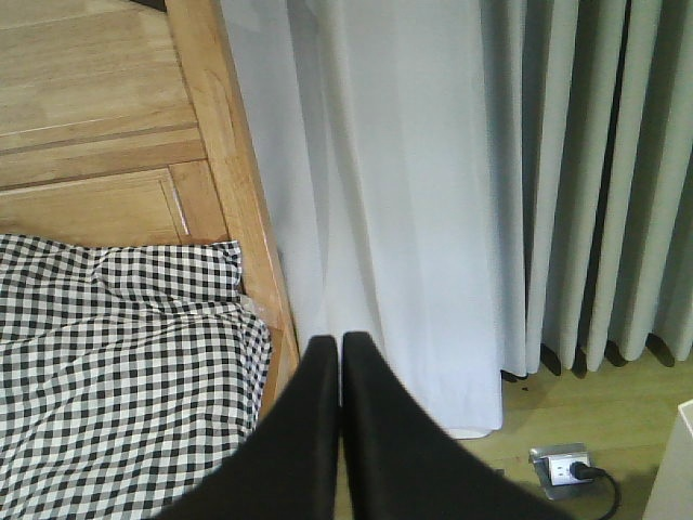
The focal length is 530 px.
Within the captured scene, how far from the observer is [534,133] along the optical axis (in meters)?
1.04

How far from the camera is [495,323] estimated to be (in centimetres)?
106.0

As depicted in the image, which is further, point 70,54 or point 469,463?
point 70,54

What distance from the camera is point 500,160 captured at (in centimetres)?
104.8

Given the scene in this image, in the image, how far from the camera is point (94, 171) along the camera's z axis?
857 mm

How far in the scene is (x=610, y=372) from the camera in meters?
1.33

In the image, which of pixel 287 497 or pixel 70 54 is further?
pixel 70 54

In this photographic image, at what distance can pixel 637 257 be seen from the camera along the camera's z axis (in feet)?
3.88

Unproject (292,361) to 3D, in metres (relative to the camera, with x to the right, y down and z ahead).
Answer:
(-0.080, 0.236, 1.024)

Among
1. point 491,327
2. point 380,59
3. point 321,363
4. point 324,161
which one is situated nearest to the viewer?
point 321,363

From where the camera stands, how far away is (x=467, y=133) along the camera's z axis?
921 mm

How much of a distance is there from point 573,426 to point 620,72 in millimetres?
758

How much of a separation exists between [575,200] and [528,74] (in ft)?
0.94

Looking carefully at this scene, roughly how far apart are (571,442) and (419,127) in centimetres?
77.8

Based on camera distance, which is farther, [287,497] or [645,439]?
[645,439]

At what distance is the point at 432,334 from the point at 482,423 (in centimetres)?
25.2

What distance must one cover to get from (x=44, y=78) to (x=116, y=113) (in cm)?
10.7

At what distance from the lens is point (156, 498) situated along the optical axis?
58.4cm

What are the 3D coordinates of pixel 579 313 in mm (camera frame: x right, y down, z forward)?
(564, 177, 1255)

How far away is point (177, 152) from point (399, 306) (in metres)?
0.48

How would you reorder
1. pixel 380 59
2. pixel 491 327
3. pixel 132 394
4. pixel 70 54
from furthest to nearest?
pixel 491 327 > pixel 380 59 > pixel 70 54 > pixel 132 394

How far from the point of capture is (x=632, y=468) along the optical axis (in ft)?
3.64

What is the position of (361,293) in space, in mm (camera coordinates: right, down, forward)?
(49, 107, 1027)
